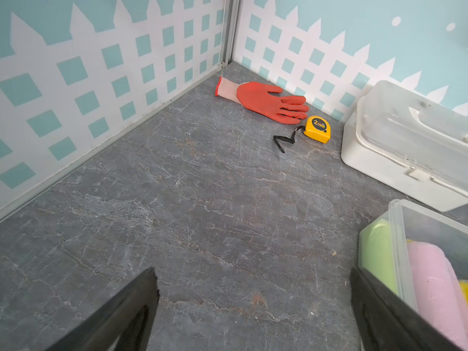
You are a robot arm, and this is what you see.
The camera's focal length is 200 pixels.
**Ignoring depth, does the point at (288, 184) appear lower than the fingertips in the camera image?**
No.

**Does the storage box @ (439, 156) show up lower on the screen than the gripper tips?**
No.

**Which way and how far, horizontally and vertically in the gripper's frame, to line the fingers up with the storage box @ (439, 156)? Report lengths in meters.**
Shift 0.331 m right and 0.048 m down.

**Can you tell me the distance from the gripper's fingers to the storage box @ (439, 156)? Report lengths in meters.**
The gap is 0.421 m.

